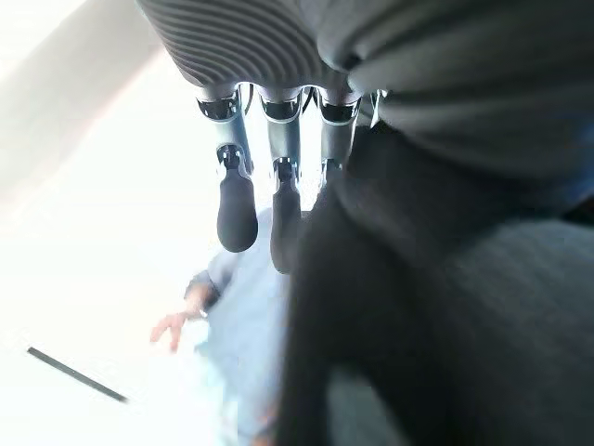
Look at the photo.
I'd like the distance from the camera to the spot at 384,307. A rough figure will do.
0.06 metres

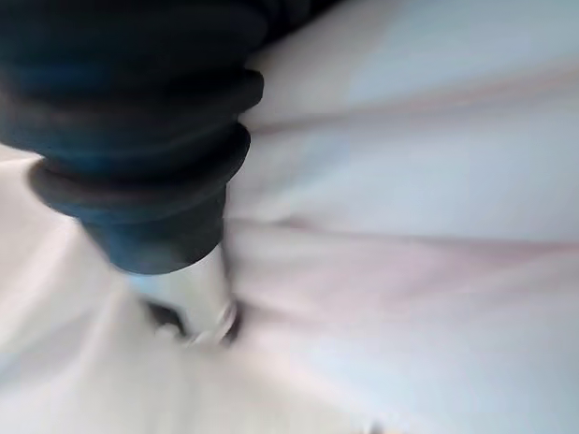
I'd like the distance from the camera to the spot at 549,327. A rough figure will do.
0.07 metres

